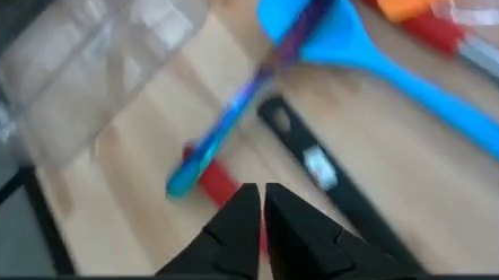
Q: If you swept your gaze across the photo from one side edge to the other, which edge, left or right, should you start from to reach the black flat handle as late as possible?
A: Left.
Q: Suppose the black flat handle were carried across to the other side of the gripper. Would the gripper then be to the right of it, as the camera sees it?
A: Yes.
